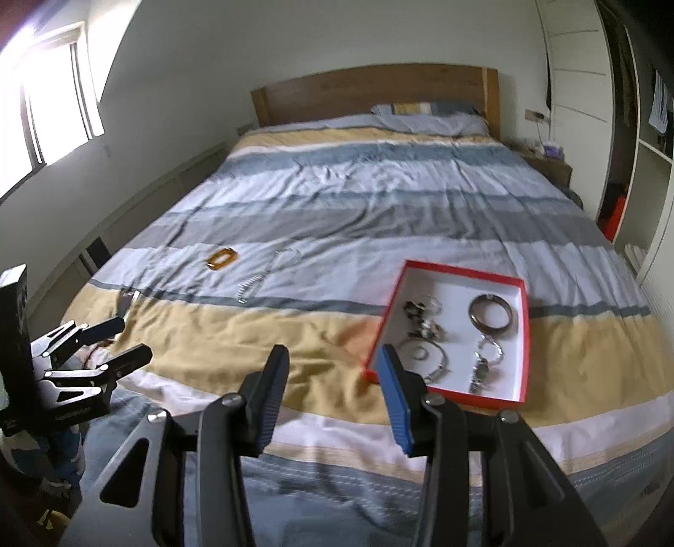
Give me the direct distance from point (x=267, y=170) to point (x=322, y=382).
A: 150 inches
B: 80 inches
C: 282 inches
D: 43 inches

D: 43 inches

distance from point (x=177, y=108) to point (x=354, y=383)?
A: 182 inches
B: 384 inches
C: 86 inches
D: 809 inches

C: 86 inches

Is point (x=177, y=108) farther from the camera than point (x=322, y=382), or is it the other way around?
A: point (x=322, y=382)
B: point (x=177, y=108)

B: point (x=177, y=108)

Estimate depth: point (x=354, y=383).
A: 24 inches
B: 12 inches

B: 12 inches

